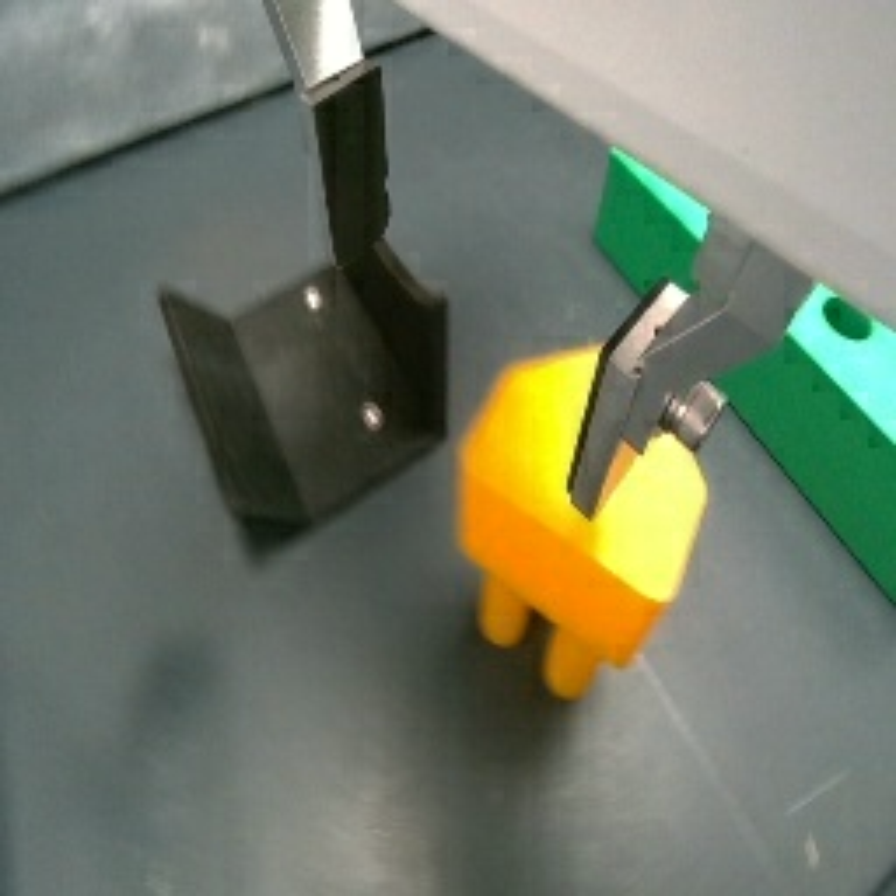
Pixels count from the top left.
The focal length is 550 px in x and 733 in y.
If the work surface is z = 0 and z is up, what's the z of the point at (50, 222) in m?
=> 0.000
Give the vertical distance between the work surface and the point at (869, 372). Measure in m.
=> 0.050
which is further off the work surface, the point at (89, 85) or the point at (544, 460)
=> point at (544, 460)
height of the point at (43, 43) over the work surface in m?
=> 0.049
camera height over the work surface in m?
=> 0.230
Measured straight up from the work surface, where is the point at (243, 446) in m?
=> 0.025
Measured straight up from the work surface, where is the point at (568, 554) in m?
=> 0.096
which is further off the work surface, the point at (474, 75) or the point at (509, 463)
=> point at (509, 463)
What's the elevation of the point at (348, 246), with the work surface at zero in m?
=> 0.115
